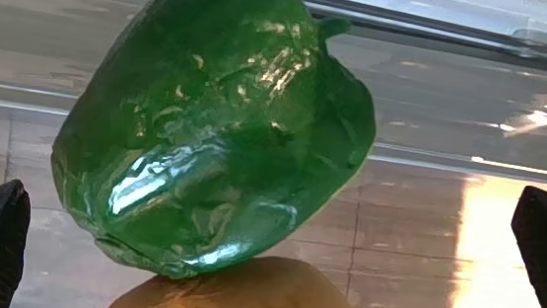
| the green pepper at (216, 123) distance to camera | 0.158 m |
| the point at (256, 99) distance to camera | 0.159 m |
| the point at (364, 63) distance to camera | 0.272 m |
